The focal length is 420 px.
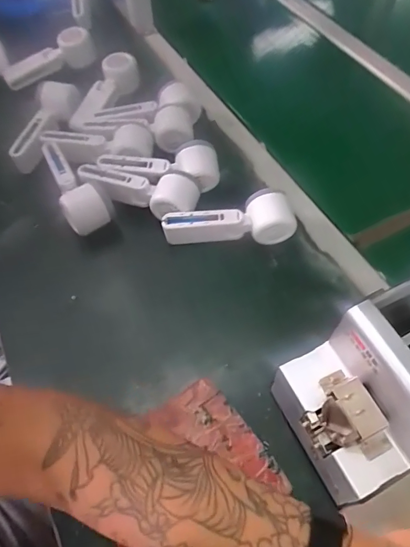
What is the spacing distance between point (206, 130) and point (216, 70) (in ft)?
2.103

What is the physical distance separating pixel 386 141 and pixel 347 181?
131 millimetres

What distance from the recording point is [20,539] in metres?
0.496

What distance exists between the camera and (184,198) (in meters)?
0.564

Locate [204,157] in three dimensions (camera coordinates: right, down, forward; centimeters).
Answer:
(-0.1, -16.2, 57.9)

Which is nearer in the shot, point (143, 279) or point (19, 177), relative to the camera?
point (143, 279)

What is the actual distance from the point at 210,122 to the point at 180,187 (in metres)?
0.186

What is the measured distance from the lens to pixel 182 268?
55.8 centimetres

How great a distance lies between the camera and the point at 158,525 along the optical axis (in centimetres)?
27.7

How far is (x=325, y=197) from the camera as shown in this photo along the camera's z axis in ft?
3.605

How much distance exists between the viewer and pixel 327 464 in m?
0.387

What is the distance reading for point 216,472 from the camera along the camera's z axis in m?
0.296

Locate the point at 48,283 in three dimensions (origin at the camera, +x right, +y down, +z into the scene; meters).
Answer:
(-0.211, 0.013, 0.568)

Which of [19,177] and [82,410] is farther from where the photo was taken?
[19,177]

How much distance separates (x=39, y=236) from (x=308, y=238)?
368mm

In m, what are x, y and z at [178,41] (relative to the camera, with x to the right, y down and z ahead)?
(-0.065, -0.571, 1.018)

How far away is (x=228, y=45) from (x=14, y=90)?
0.615 meters

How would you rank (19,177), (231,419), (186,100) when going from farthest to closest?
(19,177) > (186,100) > (231,419)

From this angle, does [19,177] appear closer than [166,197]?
No

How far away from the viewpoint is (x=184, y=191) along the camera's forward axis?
55.8 centimetres

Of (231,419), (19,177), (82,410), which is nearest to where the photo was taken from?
(82,410)

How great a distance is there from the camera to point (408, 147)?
979 mm

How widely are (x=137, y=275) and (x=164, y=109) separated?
0.267 metres
